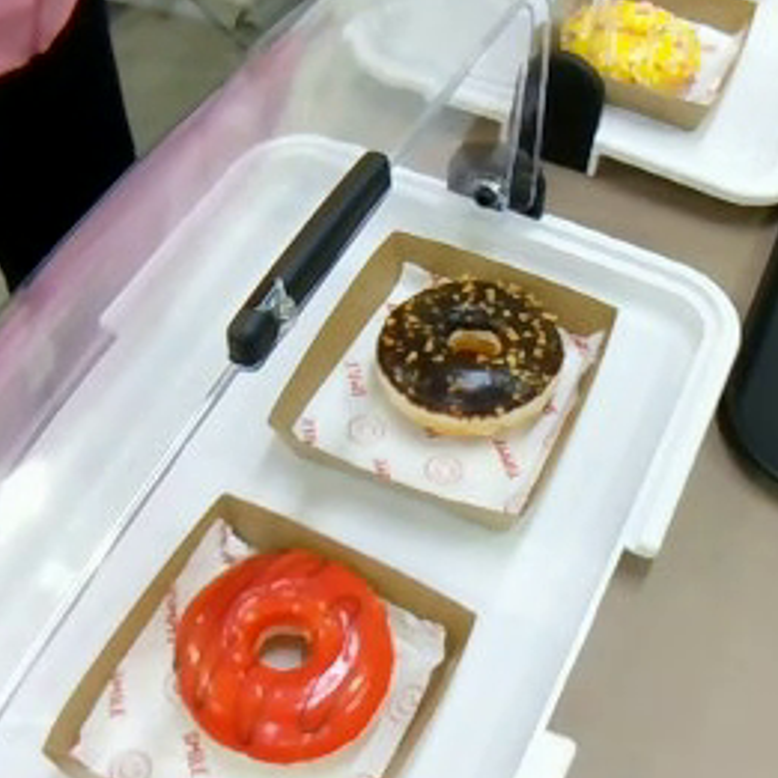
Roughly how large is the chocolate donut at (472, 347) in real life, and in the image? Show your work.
Actual size ≈ 9.2 cm
Edges: (376, 350), (561, 363)
Apparent size = √((561 - 376)² + (363 - 350)²) = 185 px
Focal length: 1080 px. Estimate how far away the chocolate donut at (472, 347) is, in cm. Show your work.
Distance from the camera = focal length · actual size / apparent size = 1080 · 9.2 / 185 = 53.7 cm
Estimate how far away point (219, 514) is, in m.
0.475
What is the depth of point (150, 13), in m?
2.127
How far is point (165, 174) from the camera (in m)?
0.391
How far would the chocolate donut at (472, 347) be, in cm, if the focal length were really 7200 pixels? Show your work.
Distance from the camera = focal length · actual size / apparent size = 7200 · 9.2 / 185 = 358.1 cm
